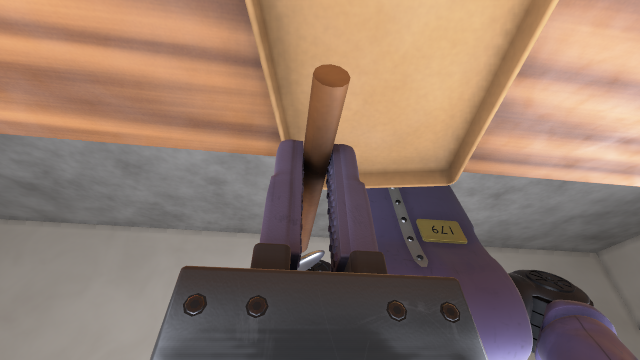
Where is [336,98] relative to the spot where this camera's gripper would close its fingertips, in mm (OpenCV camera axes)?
(7, -15, -38)

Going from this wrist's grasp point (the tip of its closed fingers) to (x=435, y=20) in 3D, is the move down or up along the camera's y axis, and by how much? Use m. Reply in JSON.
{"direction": "up", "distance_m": 0.086}

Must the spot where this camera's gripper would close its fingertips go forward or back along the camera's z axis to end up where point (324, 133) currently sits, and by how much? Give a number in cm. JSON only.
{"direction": "back", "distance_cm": 2.6}

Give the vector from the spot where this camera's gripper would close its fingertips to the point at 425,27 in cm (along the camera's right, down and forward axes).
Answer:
(6.7, -8.3, 4.7)

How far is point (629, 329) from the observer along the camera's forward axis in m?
2.246

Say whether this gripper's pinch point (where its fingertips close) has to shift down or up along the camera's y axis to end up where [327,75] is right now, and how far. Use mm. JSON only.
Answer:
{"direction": "up", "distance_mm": 22}

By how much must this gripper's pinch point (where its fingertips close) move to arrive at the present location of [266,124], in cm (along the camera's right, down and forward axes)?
(-4.5, -3.8, 12.0)

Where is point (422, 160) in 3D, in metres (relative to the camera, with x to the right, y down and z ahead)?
(0.101, -0.019, 0.283)

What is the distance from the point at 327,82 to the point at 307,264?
0.162 m

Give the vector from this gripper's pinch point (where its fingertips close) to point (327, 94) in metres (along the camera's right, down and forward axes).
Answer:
(0.004, -0.016, -0.040)

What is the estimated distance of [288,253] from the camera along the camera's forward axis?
0.081 metres

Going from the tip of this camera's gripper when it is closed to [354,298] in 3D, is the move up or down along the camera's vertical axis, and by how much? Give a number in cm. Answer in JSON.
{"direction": "down", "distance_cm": 3.8}

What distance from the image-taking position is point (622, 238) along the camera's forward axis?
92.86 inches

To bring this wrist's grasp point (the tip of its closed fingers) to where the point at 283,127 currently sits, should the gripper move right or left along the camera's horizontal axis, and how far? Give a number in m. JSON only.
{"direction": "left", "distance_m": 0.026}

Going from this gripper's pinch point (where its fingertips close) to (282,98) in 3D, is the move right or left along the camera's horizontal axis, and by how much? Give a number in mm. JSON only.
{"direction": "left", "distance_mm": 26}

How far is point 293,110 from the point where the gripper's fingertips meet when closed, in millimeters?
113

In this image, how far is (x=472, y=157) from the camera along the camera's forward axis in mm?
285

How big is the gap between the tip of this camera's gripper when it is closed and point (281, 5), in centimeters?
10.0
